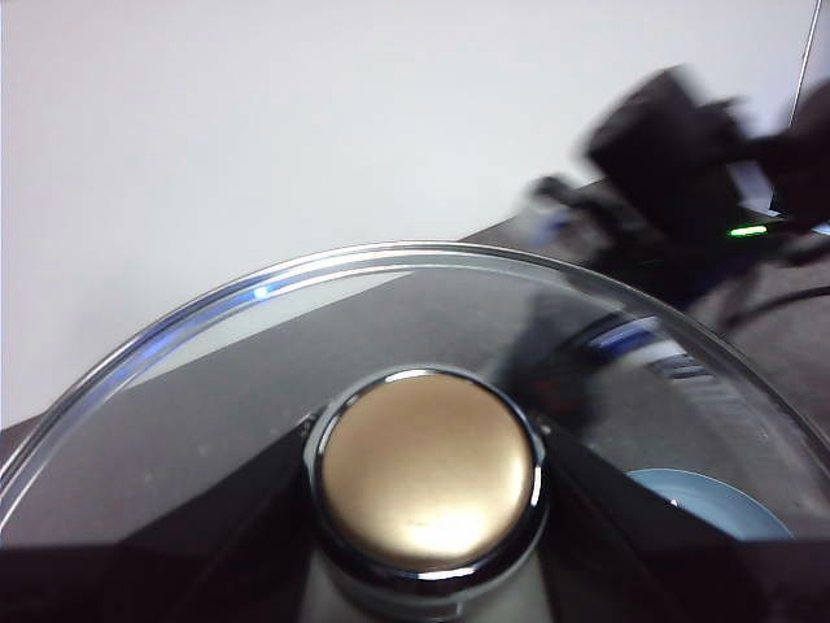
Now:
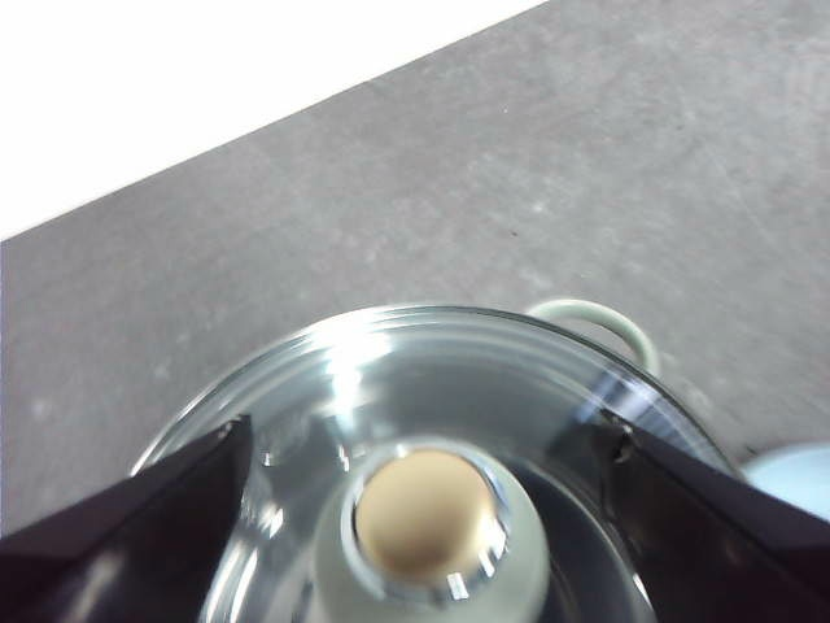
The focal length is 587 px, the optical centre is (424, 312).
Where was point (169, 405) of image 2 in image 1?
hidden
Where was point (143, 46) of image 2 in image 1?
[277, 247]
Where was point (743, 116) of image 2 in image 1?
hidden
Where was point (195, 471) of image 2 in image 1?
on the gripper
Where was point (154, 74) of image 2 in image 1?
[281, 262]
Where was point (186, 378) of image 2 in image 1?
hidden
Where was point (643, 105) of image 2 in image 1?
hidden
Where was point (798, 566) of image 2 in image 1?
on the gripper
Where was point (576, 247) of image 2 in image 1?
hidden
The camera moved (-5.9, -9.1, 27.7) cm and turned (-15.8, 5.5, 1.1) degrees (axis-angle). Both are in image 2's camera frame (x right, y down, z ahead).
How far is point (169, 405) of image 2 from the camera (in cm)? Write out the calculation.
Same point in image 1: hidden, so can't triangulate
Depth: about 41.3 cm
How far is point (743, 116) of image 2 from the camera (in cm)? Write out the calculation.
Same point in image 1: hidden, so can't triangulate
Depth: about 59.4 cm
